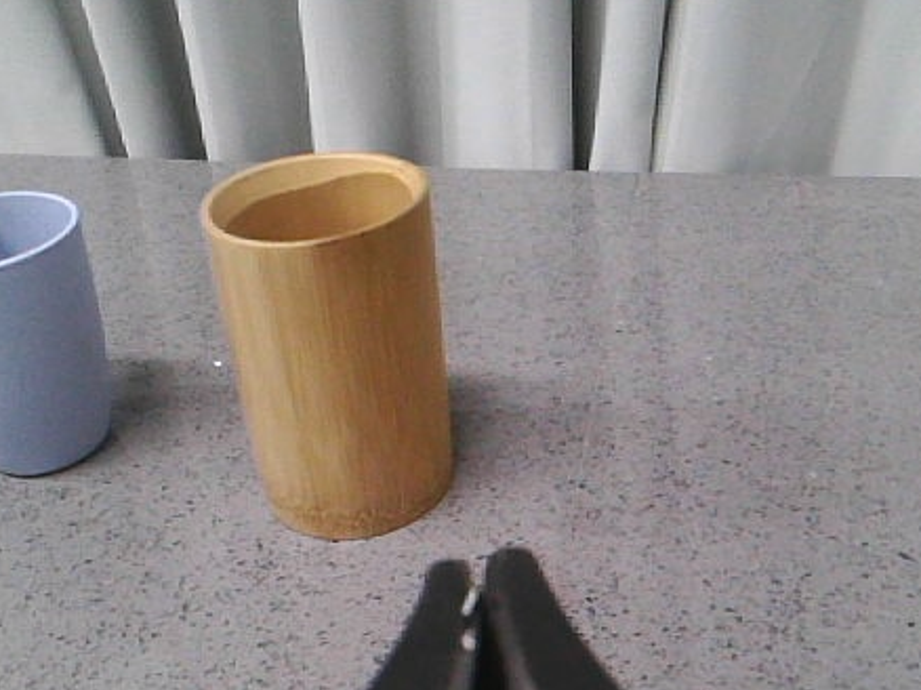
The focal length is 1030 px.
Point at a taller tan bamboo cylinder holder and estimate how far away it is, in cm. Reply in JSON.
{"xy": [348, 264], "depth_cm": 33.9}
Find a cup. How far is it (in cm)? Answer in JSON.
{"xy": [7, 333], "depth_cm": 39.9}
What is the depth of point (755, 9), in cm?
63.7
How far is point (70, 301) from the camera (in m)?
0.416
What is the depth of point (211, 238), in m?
0.345
